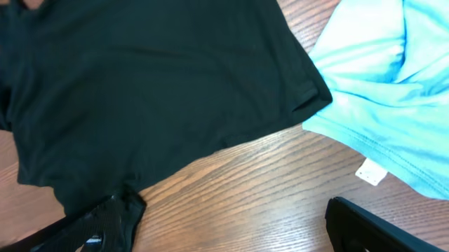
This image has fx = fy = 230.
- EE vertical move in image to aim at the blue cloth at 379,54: Up.
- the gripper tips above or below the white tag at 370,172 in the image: Below.
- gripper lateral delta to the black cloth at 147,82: Left by 5 in.
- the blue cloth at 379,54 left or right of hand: Right.
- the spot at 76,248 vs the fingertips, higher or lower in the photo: Lower.
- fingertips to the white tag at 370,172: 10 in.
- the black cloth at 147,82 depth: 15 in.
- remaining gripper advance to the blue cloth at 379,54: 8 in.
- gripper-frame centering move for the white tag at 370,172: Right by 7 in, down by 4 in.
